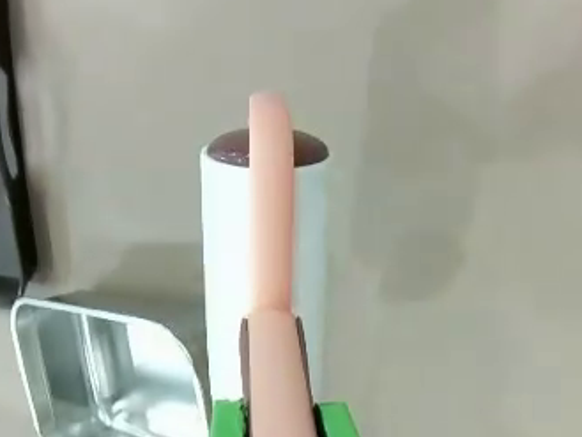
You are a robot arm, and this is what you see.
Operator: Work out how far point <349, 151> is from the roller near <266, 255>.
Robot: Roughly 14.3 centimetres
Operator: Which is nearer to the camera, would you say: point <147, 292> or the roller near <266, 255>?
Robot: The roller near <266, 255>
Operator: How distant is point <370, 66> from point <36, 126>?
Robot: Roughly 28.0 centimetres
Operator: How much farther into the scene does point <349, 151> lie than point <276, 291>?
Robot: Roughly 13.2 centimetres
